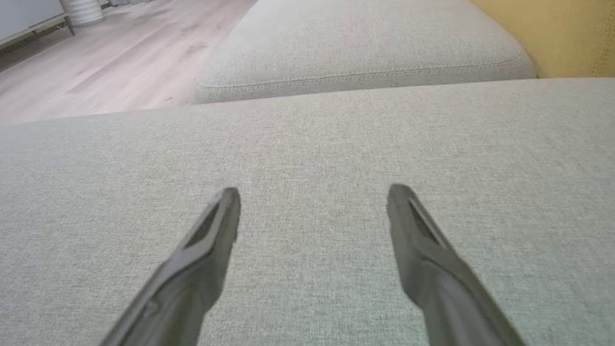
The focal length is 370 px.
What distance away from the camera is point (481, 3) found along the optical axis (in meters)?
0.80

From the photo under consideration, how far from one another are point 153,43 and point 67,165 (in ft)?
7.04

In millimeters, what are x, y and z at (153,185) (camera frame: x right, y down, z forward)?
(-114, 10, 272)

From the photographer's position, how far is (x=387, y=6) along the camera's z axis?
0.72 meters

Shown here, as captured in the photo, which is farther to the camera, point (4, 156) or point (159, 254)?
point (4, 156)

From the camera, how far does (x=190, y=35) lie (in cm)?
223.8

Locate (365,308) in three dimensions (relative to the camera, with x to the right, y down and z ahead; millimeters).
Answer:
(28, 65, 175)

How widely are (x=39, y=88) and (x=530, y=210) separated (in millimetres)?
2147

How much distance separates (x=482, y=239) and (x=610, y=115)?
0.672 ft

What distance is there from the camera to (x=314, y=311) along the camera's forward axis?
0.18 m

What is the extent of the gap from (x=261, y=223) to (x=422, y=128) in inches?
6.20

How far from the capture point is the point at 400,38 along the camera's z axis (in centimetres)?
57.3

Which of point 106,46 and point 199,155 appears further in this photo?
point 106,46

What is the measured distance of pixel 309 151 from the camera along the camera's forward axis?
286 millimetres

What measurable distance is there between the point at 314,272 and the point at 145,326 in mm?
134

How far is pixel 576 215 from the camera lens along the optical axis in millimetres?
206

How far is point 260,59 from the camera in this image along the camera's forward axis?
0.59m

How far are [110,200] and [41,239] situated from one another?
4.8cm

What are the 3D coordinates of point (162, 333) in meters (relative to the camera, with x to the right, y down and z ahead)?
(-0.026, 0.029, 0.066)

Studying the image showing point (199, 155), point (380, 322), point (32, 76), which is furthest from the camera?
point (32, 76)

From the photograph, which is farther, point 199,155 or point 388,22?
point 388,22

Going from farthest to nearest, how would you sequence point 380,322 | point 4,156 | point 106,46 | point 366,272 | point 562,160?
point 106,46
point 4,156
point 562,160
point 366,272
point 380,322

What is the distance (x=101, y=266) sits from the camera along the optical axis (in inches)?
8.44
